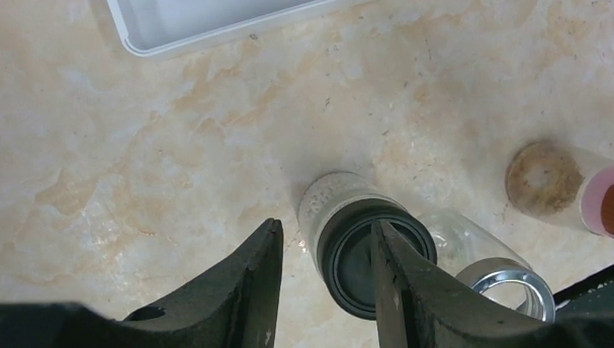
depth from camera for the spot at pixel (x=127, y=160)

30.8 cm

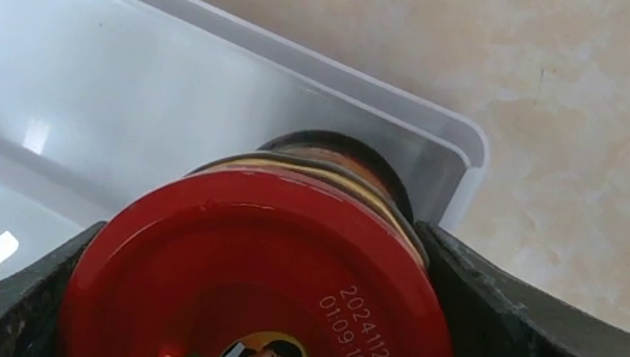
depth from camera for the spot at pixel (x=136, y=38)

24.0 cm

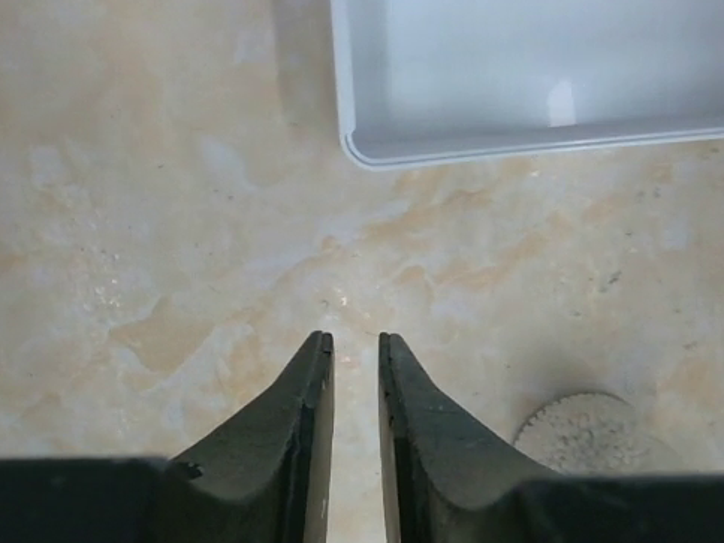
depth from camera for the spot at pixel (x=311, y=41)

23.9 cm

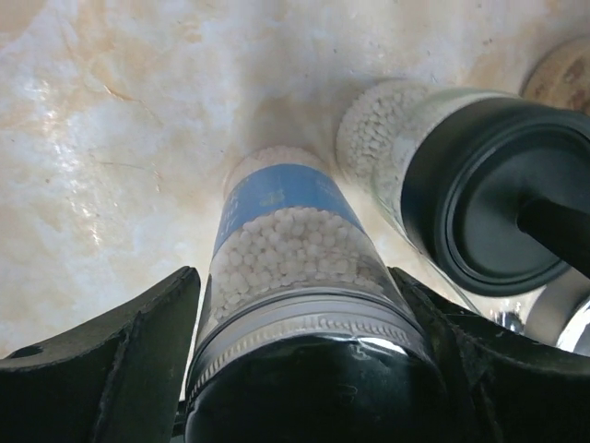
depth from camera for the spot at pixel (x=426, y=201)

11.9 cm

